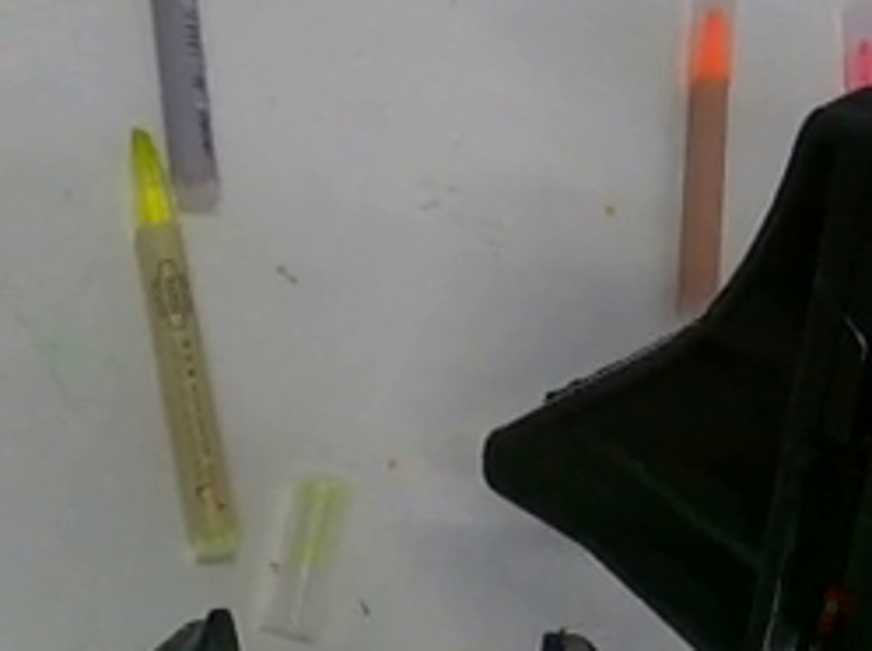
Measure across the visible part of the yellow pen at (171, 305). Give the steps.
True size ≈ 10.7 cm
Edges: (138, 130), (219, 560)
Size in the image = √((219 - 138)² + (560 - 130)²) = 438 px
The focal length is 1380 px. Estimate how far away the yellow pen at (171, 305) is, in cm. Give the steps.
Depth = focal length × true size / size in the image = 1380 × 10.7 / 438 = 33.7 cm
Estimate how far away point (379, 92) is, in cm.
37.5
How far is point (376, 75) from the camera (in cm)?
37.5
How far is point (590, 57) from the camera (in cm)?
41.1
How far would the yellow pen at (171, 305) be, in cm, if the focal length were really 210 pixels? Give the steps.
Depth = focal length × true size / size in the image = 210 × 10.7 / 438 = 5.1 cm
